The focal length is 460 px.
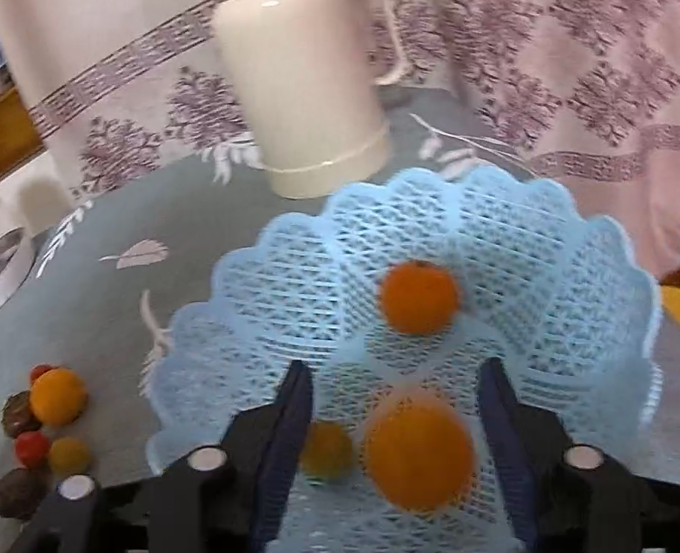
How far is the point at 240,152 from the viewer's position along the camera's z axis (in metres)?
0.509

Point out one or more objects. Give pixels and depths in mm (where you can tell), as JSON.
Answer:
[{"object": "pale blue lattice basket", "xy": [548, 239], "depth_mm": 204}, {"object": "blurred orange fruit", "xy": [419, 457]}, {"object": "cream flask", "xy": [300, 59], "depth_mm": 323}]

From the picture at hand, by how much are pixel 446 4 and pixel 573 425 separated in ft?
1.731

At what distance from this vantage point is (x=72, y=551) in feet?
0.178

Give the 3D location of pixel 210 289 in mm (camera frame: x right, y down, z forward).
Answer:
(-95, 10, 329)

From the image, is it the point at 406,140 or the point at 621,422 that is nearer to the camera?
the point at 621,422

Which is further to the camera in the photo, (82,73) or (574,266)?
(82,73)

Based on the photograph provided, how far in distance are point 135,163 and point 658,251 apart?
3.359 feet

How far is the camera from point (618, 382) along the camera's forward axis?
136 mm

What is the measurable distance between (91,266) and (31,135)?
353mm

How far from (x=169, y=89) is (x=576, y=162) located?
66.2 cm

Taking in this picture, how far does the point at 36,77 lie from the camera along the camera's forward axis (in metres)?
0.483

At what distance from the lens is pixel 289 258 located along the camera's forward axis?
26.3 centimetres

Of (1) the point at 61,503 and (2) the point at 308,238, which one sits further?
(2) the point at 308,238

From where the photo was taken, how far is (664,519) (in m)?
0.058

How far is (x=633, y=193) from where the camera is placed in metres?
0.703

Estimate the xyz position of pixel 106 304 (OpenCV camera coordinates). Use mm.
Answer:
(-207, 26, 366)

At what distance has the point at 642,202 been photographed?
72.6 cm
